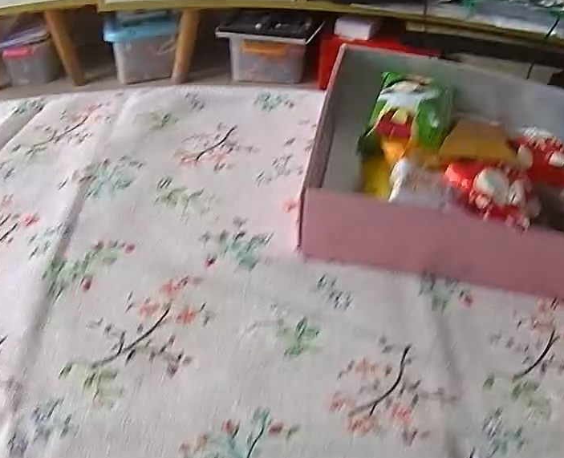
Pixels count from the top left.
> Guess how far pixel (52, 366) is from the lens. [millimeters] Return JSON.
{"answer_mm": 263}
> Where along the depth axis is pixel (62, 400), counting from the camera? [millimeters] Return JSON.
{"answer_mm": 248}
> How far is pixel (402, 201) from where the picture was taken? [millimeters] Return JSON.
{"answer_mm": 289}
